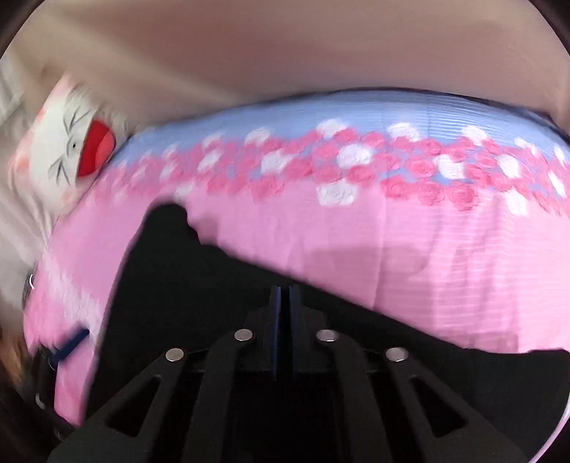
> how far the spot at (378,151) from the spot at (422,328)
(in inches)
6.4 in
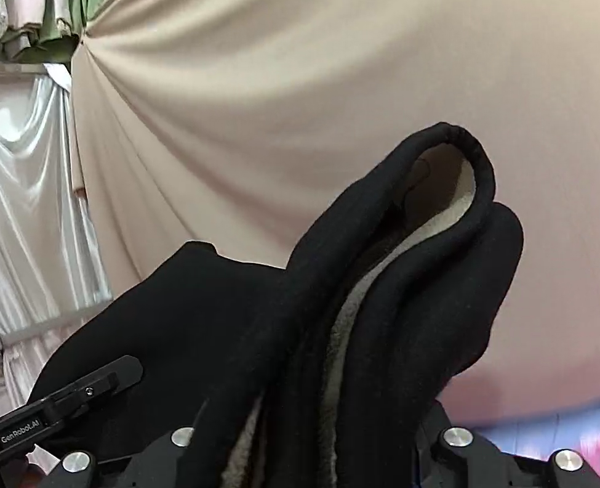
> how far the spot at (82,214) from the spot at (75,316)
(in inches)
11.1 in
